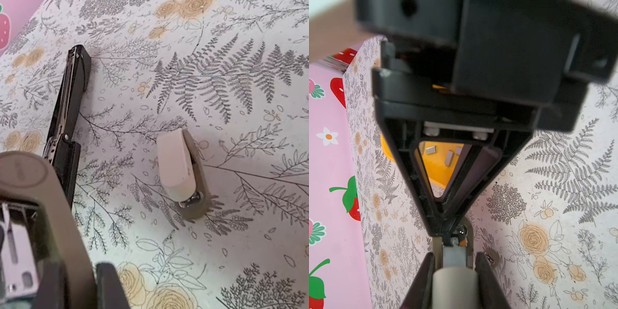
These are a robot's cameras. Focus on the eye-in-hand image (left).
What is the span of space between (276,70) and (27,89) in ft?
1.15

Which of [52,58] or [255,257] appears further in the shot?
[52,58]

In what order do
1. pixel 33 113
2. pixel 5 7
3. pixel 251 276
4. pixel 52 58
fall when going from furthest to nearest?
pixel 5 7, pixel 52 58, pixel 33 113, pixel 251 276

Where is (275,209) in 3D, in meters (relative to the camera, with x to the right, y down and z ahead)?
(0.079, 0.032, 0.280)

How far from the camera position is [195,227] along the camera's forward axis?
29.8 centimetres

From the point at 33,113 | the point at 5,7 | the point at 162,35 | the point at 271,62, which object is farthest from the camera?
the point at 5,7

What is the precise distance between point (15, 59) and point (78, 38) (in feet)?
0.49

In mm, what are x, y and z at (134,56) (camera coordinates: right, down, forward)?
(-26, -115, 435)

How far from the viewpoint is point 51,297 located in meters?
0.08

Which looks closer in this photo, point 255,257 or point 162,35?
point 255,257

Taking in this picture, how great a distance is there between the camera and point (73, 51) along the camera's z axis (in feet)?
1.48

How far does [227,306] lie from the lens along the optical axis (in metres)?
0.27

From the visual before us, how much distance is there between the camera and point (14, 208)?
111 mm

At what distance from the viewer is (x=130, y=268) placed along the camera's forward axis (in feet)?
1.00

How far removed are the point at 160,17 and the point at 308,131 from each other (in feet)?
0.77

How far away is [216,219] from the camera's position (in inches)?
11.59

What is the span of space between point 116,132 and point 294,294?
0.20m

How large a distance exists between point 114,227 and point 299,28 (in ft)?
0.78

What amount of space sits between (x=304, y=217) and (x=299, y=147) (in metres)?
0.05

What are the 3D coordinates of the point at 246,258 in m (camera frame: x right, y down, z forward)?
(0.057, 0.061, 0.274)

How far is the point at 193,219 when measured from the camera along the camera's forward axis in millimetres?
301

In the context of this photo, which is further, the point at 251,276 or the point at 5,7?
the point at 5,7

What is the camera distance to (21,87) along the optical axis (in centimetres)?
52.3
